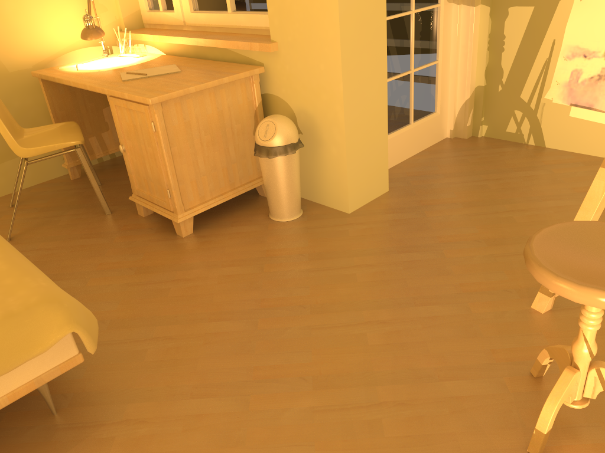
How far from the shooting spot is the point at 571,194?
2.70 meters

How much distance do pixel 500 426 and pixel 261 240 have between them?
1402 mm

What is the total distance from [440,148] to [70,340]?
2597mm

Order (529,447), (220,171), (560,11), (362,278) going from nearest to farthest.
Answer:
1. (529,447)
2. (362,278)
3. (220,171)
4. (560,11)

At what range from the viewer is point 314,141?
106 inches

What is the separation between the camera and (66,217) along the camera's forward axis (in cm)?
299

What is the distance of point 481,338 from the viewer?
1.81m

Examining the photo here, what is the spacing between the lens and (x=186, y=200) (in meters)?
2.63

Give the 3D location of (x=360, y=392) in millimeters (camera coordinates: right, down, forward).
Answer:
(181, 522, 1645)

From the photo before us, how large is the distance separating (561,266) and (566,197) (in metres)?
1.65

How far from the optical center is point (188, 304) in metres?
2.15

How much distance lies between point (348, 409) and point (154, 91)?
1658 millimetres

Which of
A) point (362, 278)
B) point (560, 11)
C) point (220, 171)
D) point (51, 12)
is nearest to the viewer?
point (362, 278)

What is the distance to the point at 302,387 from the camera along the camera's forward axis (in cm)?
168

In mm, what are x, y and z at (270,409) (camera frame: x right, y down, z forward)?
(-98, 565, 1618)

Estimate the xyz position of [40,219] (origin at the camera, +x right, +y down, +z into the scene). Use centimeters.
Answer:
(-151, -4, 301)

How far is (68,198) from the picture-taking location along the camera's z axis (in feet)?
10.6

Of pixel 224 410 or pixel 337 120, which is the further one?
pixel 337 120

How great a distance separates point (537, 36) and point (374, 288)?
1.98m

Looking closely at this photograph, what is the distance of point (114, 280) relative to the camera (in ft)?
7.73

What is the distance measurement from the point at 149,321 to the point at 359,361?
2.79 feet

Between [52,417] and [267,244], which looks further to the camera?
[267,244]

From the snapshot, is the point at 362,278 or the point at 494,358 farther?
the point at 362,278
